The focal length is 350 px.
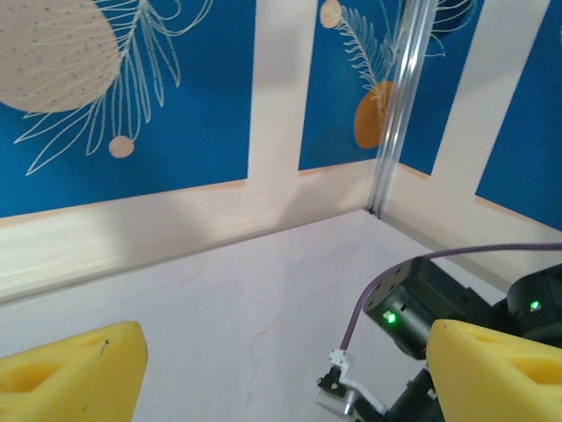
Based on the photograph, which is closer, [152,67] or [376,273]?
[152,67]

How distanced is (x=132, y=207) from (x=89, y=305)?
169 millimetres

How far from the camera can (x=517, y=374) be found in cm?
6.7

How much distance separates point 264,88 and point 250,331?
419 mm

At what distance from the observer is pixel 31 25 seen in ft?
1.379

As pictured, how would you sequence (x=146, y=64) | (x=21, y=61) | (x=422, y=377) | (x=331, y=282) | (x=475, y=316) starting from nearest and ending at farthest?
(x=475, y=316)
(x=422, y=377)
(x=21, y=61)
(x=146, y=64)
(x=331, y=282)

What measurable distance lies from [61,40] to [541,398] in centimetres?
56.4

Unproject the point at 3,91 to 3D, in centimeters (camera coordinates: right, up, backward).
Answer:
(-35.1, 15.0, -43.2)

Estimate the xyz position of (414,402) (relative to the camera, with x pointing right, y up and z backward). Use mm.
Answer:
(108, -155, -276)

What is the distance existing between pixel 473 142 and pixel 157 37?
63.2 cm

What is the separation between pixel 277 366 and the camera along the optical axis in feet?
1.514

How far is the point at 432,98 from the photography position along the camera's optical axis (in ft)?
2.543

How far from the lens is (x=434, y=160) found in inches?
31.42

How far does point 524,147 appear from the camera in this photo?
0.639 metres

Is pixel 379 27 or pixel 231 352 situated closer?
pixel 231 352

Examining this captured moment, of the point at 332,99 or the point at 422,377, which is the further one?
the point at 332,99

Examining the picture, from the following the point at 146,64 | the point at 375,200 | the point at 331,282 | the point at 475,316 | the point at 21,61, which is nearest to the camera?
the point at 475,316

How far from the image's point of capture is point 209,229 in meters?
0.696

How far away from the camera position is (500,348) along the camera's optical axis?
76 millimetres

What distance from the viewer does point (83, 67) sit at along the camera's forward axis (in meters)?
0.467

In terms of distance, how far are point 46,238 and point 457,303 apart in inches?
22.46

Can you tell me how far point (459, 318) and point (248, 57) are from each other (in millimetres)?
511

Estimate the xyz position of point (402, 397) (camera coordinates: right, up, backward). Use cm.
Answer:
(10.2, -15.8, -28.8)
